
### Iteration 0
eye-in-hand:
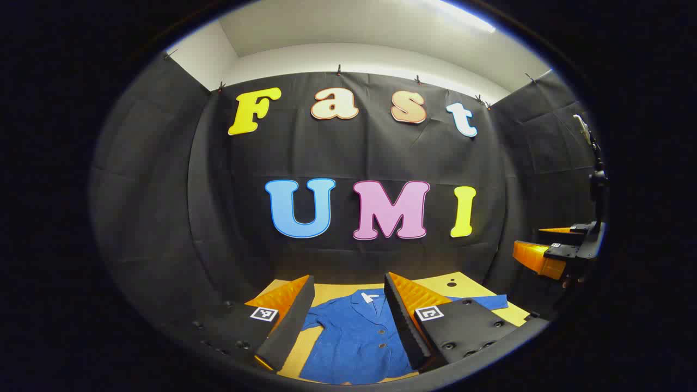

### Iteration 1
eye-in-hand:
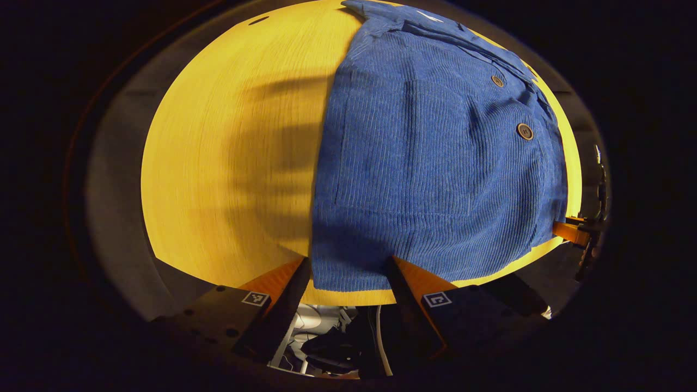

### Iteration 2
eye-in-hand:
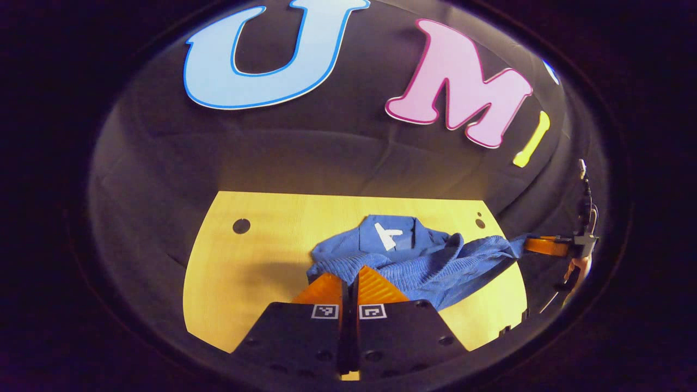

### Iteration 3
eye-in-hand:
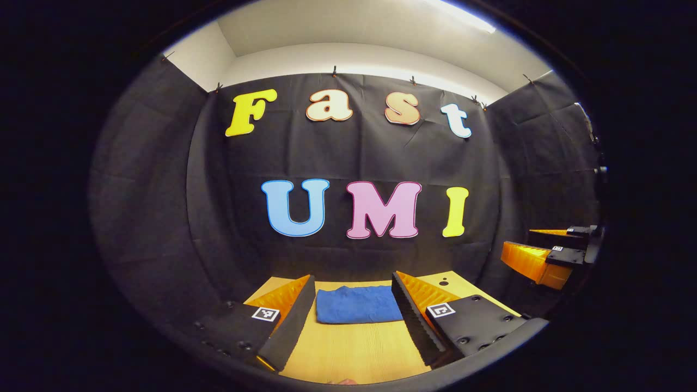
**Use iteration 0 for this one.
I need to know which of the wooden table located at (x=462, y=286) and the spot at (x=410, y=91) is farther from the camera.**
the spot at (x=410, y=91)

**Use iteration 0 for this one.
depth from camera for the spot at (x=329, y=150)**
0.784 meters

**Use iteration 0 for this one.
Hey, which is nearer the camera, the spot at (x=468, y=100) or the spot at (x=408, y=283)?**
the spot at (x=408, y=283)

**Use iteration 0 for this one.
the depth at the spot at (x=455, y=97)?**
0.819 meters

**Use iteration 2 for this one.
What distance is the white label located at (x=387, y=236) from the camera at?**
0.455 meters

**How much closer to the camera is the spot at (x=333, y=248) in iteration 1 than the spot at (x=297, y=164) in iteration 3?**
0.395 meters

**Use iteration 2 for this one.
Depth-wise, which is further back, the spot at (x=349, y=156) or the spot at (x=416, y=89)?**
the spot at (x=349, y=156)

